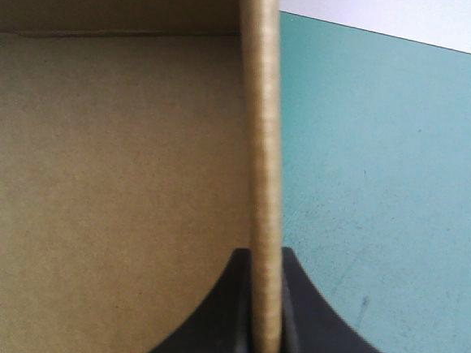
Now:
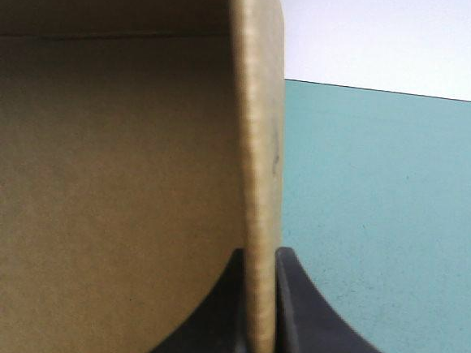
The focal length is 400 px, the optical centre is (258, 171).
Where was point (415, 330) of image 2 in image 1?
[392, 271]
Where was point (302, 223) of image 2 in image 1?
[305, 160]
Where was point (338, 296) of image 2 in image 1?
[325, 230]
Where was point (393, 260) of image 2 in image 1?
[386, 206]
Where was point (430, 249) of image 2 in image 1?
[426, 201]
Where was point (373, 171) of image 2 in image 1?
[387, 121]
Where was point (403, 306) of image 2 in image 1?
[386, 248]
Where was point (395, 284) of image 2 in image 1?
[383, 228]
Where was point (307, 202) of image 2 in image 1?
[314, 142]
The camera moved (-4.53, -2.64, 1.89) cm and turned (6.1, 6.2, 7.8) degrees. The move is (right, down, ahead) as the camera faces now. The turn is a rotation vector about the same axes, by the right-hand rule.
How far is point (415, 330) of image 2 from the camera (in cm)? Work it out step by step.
In image 1: (392, 271)
Lens distortion: small
Corrected for the turn = (392, 271) rotated by (-6.1, -6.2, -7.8) degrees = (364, 297)
Shift in x = 364 - 415 = -51 px
Pixels from centre = 364 - 258 = 106 px
Depth = (focal length * move right - pixels from centre * move ahead) / shift = (400 * (-4.53) - 106 * 1.89) / (-51) = (-1812 - 200.34) / (-51) = -2012.34 / (-51) = 39.5 cm
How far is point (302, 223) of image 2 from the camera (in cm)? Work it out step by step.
In image 1: (305, 160)
Lens distortion: small
Corrected for the turn = (305, 160) rotated by (-6.1, -6.2, -7.8) degrees = (263, 199)
Shift in x = 263 - 302 = -39 px
Pixels from centre = 263 - 258 = 5 px
Depth = (focal length * move right - pixels from centre * move ahead) / shift = (400 * (-4.53) - 5 * 1.89) / (-39) = (-1812 - 9.45) / (-39) = -1821.45 / (-39) = 46.7 cm
